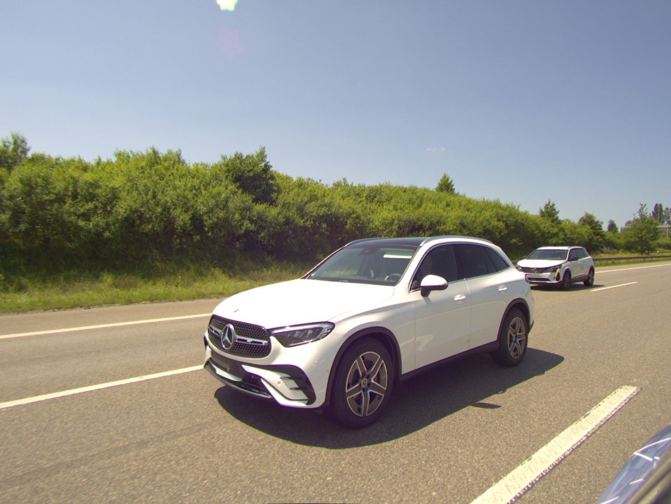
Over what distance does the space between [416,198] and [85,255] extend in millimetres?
30490

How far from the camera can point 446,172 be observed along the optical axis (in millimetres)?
56055

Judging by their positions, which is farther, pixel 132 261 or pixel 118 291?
pixel 132 261

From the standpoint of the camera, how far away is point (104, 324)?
7941 mm

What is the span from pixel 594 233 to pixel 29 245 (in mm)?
72272

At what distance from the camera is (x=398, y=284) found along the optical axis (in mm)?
4244

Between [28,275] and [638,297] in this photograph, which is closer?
[638,297]

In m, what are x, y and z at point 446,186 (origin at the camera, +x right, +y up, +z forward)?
(14.42, 8.21, 55.01)

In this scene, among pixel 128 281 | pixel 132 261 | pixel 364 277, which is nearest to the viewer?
pixel 364 277

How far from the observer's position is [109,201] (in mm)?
18429

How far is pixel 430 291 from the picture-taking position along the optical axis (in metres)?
4.30

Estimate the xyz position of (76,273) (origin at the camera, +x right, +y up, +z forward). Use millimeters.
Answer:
(-10415, -817, 16237)

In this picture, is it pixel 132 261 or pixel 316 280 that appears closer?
pixel 316 280

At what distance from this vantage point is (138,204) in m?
18.0

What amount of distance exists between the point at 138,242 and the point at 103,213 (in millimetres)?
2021

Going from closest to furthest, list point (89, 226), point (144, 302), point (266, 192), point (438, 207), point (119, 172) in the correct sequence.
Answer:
point (144, 302) → point (89, 226) → point (119, 172) → point (266, 192) → point (438, 207)

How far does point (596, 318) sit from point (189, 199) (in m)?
19.1

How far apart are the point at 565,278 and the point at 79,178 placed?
2069 centimetres

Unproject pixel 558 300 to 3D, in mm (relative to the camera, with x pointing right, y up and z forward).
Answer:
(6402, -1330, 12362)

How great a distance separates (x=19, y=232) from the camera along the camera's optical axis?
1554 centimetres

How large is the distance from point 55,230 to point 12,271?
2.12 metres

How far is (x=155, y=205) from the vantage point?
19872mm

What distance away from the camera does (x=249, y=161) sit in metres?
25.8
